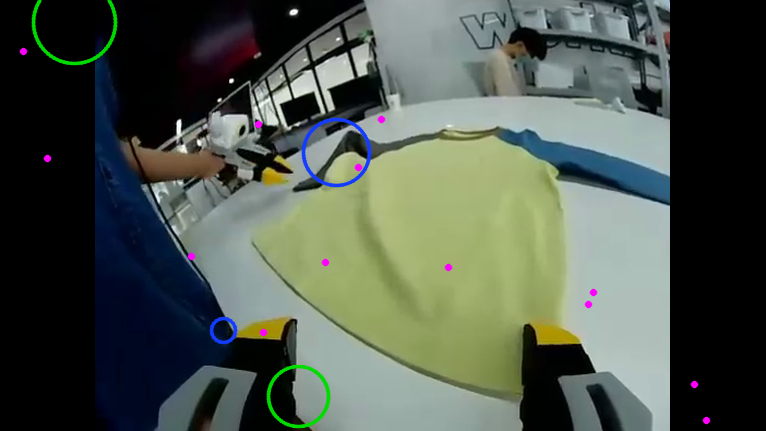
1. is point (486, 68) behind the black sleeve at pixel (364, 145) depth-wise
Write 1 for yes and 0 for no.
1
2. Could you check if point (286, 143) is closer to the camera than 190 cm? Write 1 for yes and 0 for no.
0
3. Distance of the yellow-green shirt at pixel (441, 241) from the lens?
About 19.3 cm from the camera.
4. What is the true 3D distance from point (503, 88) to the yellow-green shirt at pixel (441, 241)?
My estimate is 129.7 cm.
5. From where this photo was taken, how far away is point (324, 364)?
Looks like 12.7 cm.
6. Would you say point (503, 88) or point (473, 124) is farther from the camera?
Point (503, 88) sits farther back.
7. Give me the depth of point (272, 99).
The camera is 496.6 cm from point (272, 99).
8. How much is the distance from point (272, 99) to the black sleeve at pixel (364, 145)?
About 603.1 cm apart.
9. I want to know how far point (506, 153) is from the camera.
I'd say 30.6 cm.
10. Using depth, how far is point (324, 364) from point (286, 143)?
Around 301.1 cm, point to point.
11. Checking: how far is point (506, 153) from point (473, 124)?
approx 25.4 cm
